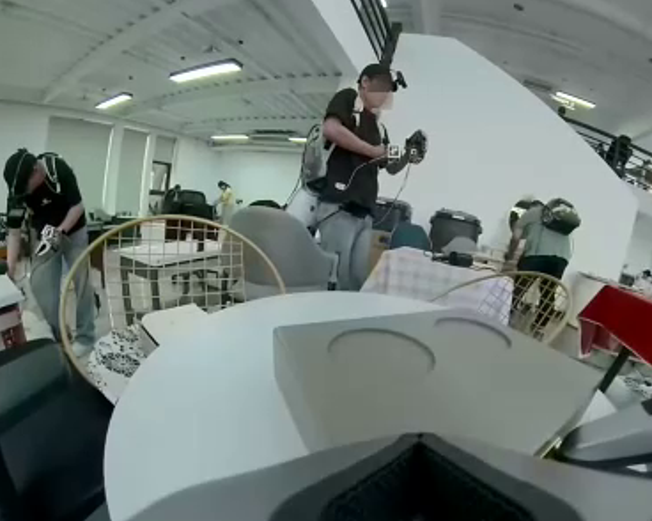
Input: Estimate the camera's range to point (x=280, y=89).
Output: 3.88m.
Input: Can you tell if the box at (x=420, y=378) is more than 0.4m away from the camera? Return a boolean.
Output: False
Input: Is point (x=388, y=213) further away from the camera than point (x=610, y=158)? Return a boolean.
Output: False
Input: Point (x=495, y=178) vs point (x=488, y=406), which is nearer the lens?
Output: Point (x=488, y=406).
